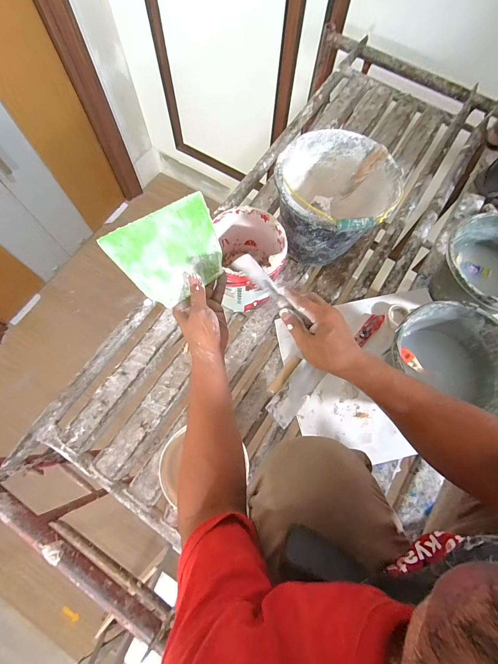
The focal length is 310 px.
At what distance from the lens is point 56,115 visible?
177.6 centimetres

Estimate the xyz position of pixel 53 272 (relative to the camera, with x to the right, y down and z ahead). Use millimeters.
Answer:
(-1478, -450, 2317)

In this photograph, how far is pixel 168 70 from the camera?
1.873 meters

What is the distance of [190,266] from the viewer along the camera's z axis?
0.468m

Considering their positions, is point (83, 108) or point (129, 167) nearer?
point (83, 108)

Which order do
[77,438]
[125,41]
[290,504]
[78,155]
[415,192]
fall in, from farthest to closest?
[78,155] > [125,41] > [415,192] > [77,438] > [290,504]

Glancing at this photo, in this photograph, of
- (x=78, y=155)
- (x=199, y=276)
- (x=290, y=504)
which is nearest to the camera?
(x=290, y=504)

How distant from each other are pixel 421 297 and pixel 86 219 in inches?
95.79

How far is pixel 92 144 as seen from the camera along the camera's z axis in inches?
80.91

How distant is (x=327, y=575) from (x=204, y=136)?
253.0 centimetres

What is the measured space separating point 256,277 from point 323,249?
0.364 m

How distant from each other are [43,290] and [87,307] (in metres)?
0.339

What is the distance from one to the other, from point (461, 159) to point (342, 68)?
0.510 metres

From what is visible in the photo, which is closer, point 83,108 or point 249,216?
point 249,216

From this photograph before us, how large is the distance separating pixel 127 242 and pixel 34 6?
1.934 m

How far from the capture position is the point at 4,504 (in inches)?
24.63

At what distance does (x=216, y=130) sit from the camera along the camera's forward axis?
6.981 ft

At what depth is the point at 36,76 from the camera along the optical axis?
160.3 centimetres

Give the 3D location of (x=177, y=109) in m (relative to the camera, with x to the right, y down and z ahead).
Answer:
(-0.485, -1.500, 2.072)

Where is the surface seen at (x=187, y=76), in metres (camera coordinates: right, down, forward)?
(-0.379, -1.573, 1.888)

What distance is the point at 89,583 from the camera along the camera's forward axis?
1.943ft

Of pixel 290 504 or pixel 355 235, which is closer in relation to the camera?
pixel 290 504

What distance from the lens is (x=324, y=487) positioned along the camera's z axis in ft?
1.074
